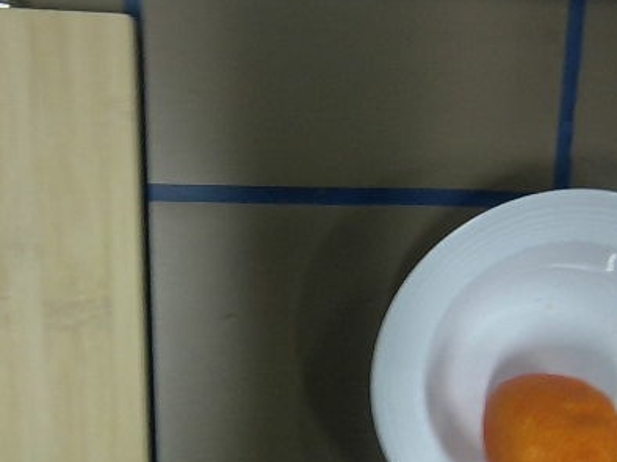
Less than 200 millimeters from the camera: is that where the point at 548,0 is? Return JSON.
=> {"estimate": false}
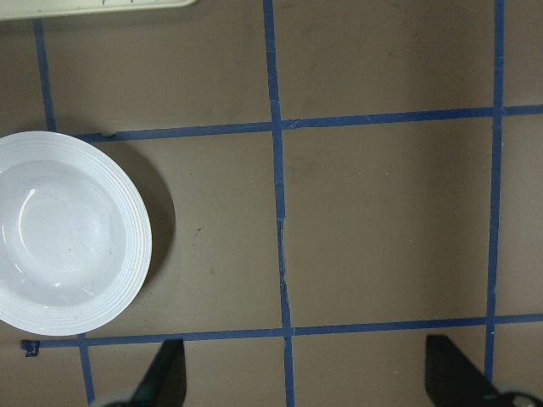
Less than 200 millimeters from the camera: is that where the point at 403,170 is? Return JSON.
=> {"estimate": false}
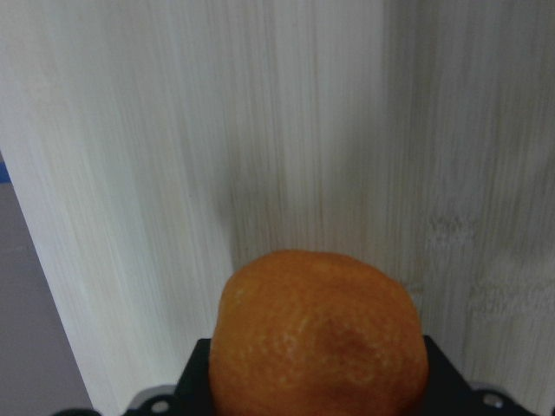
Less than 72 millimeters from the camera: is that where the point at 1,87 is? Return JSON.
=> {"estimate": false}
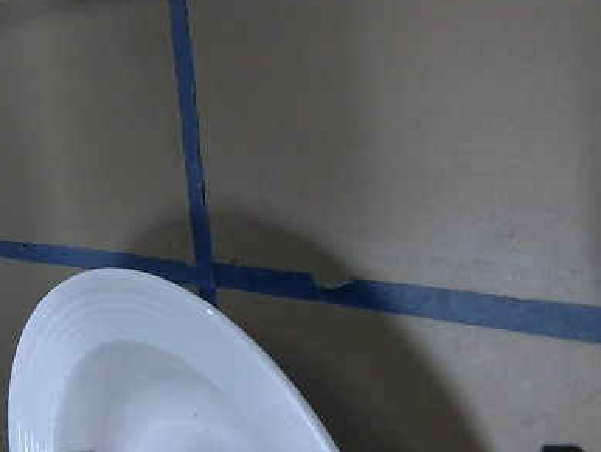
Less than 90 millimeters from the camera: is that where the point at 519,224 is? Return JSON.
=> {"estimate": false}
